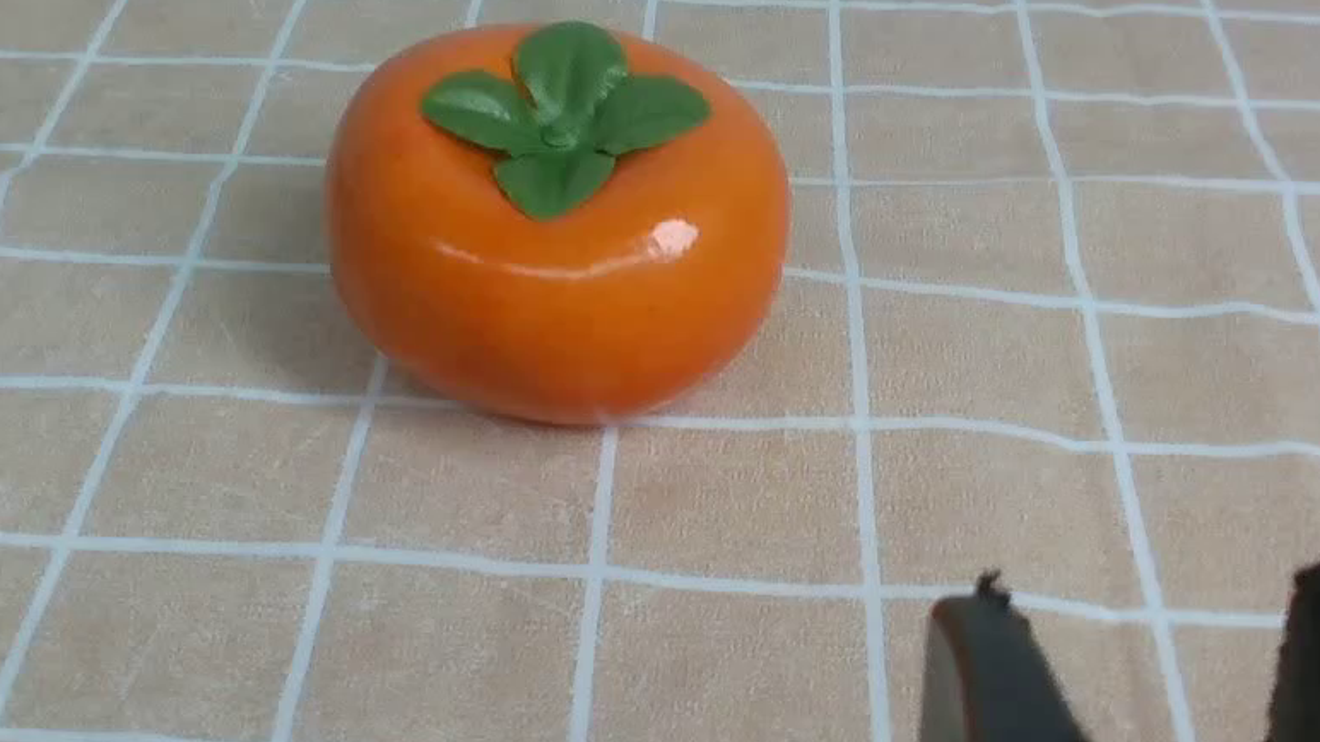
Estimate how far from the lens the orange persimmon at pixel (556, 219) is. Answer in centimetres. Roughly is fine.
=> 27 centimetres.
Quick check: width of the orange persimmon at pixel (556, 219) (centimetres)? Roughly is fine.
=> 8 centimetres.
